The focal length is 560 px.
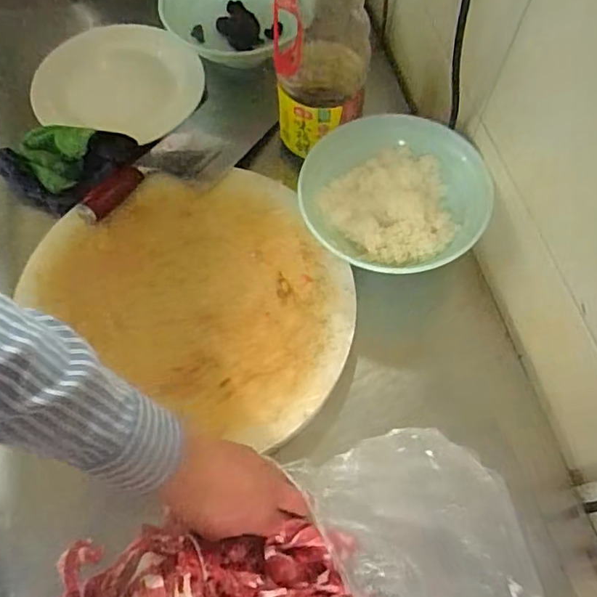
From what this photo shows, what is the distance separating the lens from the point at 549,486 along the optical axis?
61.5cm

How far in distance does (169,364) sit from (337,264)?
22.5cm

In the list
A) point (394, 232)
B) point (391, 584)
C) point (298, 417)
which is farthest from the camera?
point (394, 232)

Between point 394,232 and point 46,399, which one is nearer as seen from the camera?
point 46,399

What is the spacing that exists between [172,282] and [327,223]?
0.199 meters

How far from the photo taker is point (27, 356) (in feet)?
1.202

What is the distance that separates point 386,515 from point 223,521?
0.560 ft

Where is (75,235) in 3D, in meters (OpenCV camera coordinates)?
(-0.265, -0.075, 0.664)

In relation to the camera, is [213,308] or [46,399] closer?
[46,399]

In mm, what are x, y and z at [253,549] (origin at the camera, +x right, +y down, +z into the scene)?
(-41, 229, 513)

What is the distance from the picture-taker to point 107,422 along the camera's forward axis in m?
0.409

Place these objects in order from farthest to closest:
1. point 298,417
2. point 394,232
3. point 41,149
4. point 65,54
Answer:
point 65,54 > point 41,149 > point 394,232 > point 298,417

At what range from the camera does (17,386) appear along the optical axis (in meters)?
0.361

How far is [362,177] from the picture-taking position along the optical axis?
702 millimetres

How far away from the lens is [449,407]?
2.337ft

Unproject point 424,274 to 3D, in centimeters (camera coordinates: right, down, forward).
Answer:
(16.4, -3.1, 72.3)

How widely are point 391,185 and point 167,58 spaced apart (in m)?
0.402

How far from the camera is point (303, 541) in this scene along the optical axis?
52.6 centimetres

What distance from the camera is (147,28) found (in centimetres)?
84.7

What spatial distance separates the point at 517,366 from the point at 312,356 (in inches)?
9.69

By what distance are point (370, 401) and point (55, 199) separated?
1.504ft

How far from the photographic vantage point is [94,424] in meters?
0.401

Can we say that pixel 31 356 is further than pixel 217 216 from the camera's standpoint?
No
